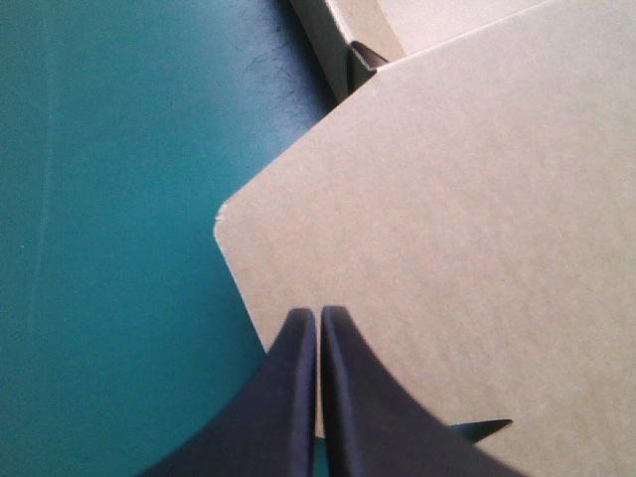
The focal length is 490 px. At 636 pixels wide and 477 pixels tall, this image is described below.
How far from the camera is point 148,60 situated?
0.339m

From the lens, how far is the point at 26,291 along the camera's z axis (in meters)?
0.308

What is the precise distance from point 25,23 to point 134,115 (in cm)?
11.2

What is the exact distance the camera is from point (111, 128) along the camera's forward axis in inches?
12.96

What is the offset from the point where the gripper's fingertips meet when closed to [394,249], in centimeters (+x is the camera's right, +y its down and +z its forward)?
(3.1, -1.7, 8.3)

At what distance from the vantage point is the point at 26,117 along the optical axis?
33.5 cm

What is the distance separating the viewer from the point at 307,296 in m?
0.201

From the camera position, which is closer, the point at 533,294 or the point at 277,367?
the point at 277,367

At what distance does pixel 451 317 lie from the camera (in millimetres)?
196

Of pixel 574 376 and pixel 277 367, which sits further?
pixel 574 376

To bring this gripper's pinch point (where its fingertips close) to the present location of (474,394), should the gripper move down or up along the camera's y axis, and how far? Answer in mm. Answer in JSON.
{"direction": "down", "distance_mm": 38}

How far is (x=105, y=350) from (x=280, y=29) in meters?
0.235

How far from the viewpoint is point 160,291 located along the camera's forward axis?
0.987 ft

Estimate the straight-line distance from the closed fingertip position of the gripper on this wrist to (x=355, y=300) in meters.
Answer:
0.081

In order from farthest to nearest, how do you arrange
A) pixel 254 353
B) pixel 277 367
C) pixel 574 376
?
pixel 254 353 → pixel 574 376 → pixel 277 367

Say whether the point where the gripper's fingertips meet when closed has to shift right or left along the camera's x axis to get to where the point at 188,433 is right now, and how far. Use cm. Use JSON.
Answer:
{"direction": "left", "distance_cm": 7.3}

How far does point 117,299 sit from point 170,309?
0.111ft

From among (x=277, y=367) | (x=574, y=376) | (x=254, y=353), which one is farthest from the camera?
(x=254, y=353)

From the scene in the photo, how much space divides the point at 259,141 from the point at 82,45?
0.479 feet

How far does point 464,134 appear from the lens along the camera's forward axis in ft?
0.689

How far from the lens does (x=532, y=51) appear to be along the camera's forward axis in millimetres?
215

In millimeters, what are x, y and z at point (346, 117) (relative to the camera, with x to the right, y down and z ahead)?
(14, -42, 215)

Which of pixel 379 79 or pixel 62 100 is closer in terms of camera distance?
pixel 379 79

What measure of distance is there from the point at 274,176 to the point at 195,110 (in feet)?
0.461

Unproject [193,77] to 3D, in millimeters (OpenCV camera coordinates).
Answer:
(-82, -93, 334)

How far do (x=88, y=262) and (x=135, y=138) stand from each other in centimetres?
8.5

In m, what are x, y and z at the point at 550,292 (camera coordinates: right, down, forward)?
(0.093, 0.031, 0.195)
